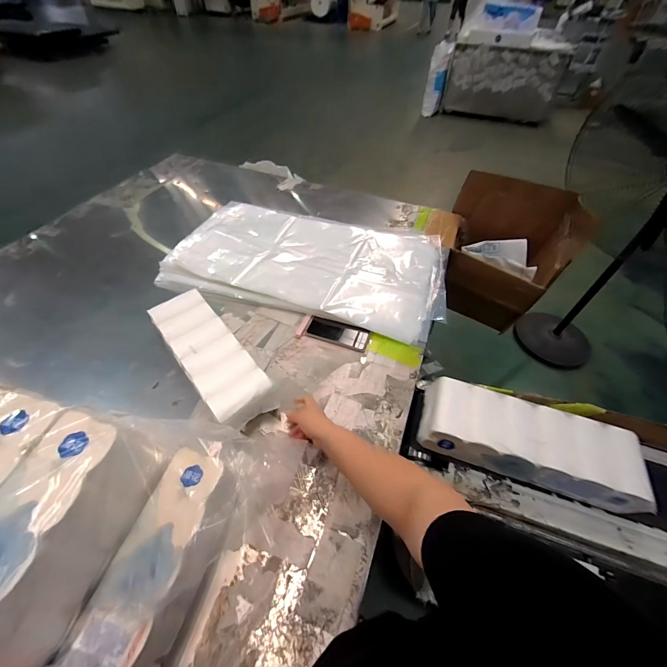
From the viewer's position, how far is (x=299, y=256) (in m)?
1.044

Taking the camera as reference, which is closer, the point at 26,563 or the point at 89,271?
the point at 26,563

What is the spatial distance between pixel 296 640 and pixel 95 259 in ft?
3.775

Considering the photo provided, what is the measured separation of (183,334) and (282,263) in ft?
1.306

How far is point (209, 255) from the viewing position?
0.958 meters

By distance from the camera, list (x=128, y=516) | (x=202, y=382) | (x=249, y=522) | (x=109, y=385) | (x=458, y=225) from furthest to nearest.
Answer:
(x=458, y=225)
(x=109, y=385)
(x=202, y=382)
(x=249, y=522)
(x=128, y=516)

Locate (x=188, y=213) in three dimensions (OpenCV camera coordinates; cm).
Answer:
(-61.5, -50.9, 134.8)

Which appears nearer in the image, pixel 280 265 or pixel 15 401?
pixel 15 401

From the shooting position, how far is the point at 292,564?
53.9 cm

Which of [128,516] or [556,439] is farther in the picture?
[556,439]

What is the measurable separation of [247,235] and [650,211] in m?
1.452

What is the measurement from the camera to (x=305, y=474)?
0.635m

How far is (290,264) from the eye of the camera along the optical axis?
1015 mm

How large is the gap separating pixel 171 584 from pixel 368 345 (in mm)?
600

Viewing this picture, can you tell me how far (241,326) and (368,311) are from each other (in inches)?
13.90

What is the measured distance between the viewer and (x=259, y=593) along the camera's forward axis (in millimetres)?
513

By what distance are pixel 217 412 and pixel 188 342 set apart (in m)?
0.200

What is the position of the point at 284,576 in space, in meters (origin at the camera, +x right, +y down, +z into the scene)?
(-0.082, 0.405, 0.529)

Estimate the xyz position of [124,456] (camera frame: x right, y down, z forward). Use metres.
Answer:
(-0.280, 0.165, 0.424)

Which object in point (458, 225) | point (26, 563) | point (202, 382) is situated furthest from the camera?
point (458, 225)

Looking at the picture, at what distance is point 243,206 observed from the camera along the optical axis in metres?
1.183

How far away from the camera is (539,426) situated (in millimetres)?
603

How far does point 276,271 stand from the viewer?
3.246 ft
